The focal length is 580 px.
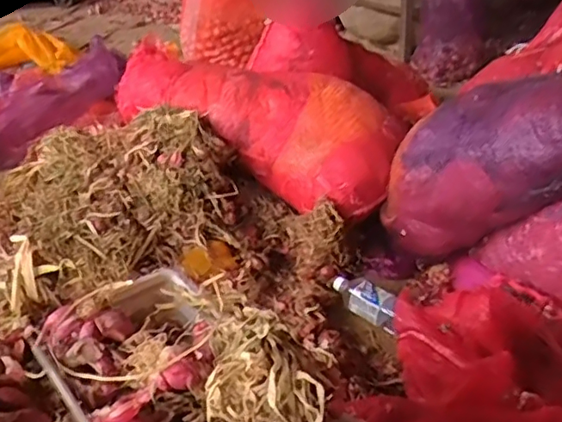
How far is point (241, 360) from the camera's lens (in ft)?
1.320

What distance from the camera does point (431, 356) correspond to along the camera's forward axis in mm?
1032

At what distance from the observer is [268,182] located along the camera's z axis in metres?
1.416

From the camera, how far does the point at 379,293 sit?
119.3 centimetres

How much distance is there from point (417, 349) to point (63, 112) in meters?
1.280

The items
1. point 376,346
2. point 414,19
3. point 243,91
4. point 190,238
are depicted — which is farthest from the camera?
point 414,19

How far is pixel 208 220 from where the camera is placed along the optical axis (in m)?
1.288

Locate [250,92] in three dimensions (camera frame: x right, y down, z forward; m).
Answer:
(-0.073, -0.288, 1.409)

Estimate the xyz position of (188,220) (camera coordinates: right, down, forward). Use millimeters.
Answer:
(-205, 20, 1276)

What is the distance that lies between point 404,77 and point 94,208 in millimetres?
1062

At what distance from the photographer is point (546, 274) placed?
1090 mm

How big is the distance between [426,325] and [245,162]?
2.018 feet

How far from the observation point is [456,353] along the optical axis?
1.010 metres

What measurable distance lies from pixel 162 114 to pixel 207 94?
156 mm

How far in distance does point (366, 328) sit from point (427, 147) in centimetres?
39.0

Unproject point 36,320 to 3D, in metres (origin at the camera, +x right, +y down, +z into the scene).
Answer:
(-0.235, 0.105, 0.555)

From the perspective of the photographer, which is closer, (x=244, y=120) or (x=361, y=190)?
(x=361, y=190)

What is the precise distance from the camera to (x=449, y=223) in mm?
1239

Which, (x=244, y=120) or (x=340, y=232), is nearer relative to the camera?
(x=340, y=232)

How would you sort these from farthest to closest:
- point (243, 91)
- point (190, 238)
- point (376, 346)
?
point (243, 91), point (190, 238), point (376, 346)

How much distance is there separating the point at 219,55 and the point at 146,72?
832 mm

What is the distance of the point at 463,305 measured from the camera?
1.044 m
